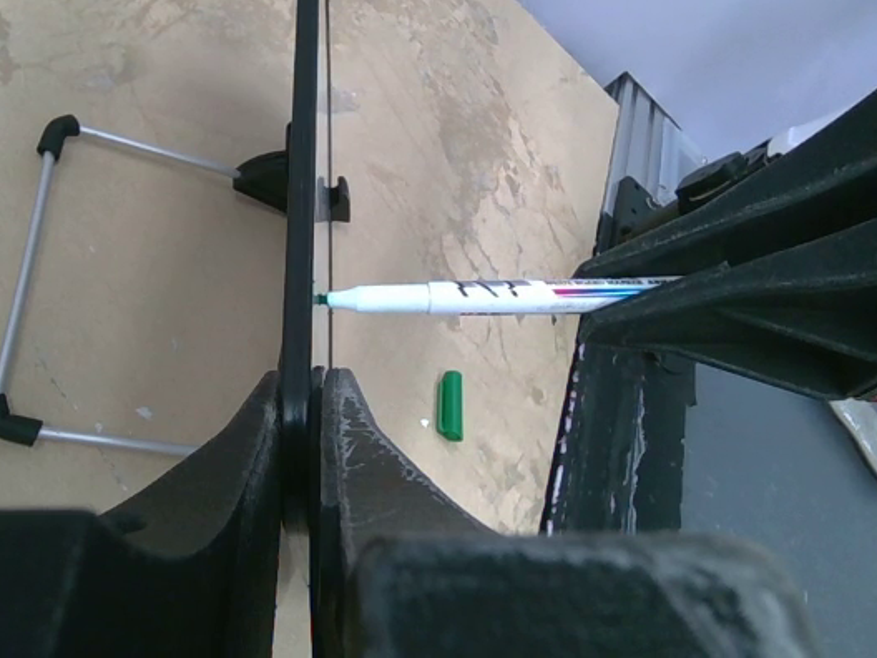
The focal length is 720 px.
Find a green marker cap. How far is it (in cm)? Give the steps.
Position in the image: (450, 402)
Edges: (449, 371), (449, 441)
Apparent size = 441 - 371 = 70 px
Actual size ≈ 4.2 cm
Distance from the camera = focal length × actual size / apparent size = 720 × 4.2 / 70 = 43.2 cm
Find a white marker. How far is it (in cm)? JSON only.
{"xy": [484, 296], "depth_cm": 20.4}
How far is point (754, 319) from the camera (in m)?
0.194
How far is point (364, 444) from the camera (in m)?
0.101
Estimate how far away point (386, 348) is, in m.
0.417
